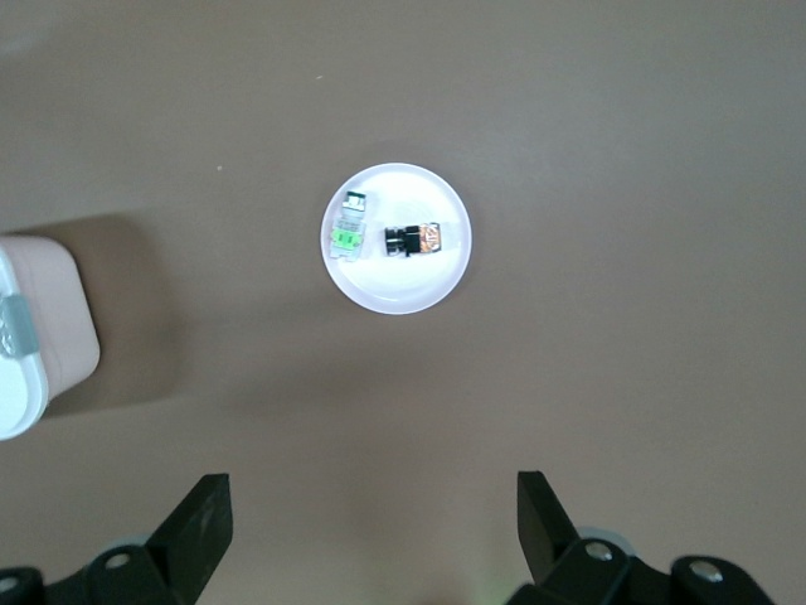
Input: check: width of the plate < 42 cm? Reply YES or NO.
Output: YES
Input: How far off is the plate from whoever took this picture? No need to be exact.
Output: 62 cm
